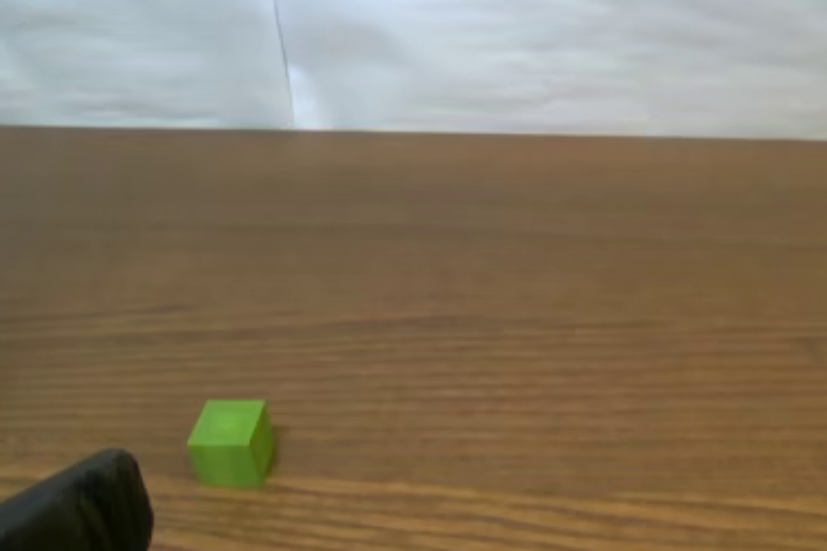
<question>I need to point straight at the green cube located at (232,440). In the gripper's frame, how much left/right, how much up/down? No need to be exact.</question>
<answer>Left: 12 cm, down: 13 cm</answer>
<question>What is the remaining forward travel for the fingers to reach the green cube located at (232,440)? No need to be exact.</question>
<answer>16 cm</answer>
